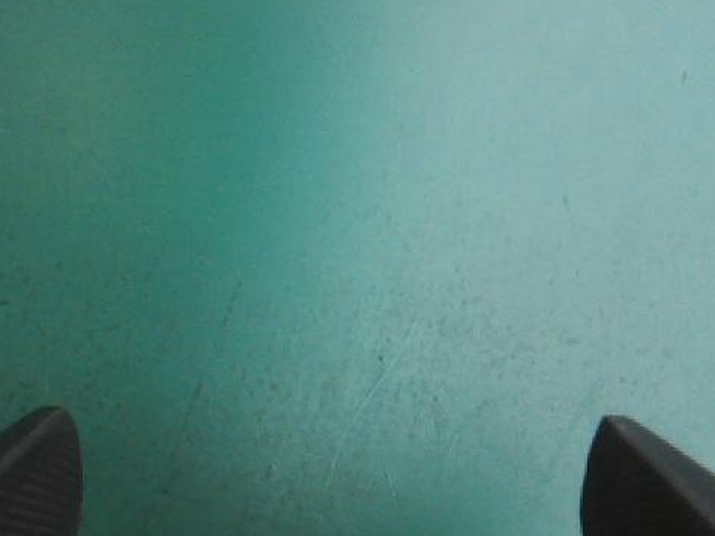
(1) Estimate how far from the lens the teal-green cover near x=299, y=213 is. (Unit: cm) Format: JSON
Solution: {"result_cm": 37.7}
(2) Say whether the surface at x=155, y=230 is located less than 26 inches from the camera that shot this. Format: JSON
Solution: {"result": true}
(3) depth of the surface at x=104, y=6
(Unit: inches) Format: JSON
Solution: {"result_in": 17.0}
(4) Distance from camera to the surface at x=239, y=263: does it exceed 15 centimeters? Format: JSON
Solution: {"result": true}
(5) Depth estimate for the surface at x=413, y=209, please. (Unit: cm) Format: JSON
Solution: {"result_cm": 37.0}
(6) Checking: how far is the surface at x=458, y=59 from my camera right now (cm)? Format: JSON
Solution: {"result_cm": 39.5}
